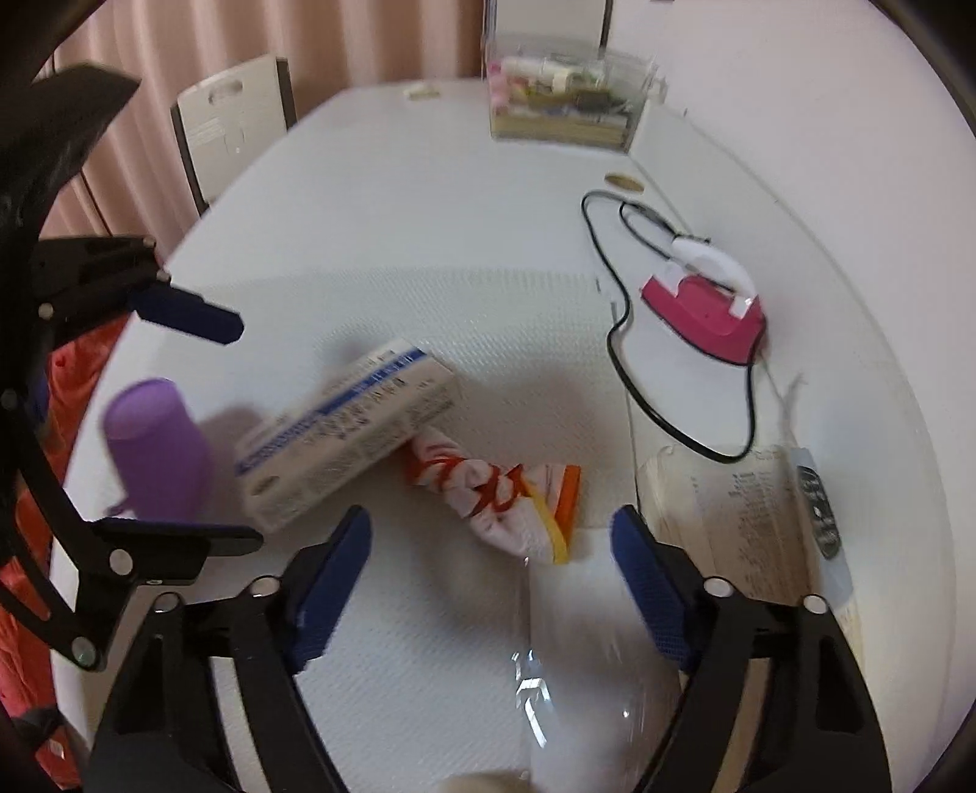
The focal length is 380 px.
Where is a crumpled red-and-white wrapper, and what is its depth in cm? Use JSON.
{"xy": [494, 488], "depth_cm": 14.5}
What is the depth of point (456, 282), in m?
0.249
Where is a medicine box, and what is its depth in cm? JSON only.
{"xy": [348, 440], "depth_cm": 14.8}
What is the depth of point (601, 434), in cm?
19.3
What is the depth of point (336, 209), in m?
0.306
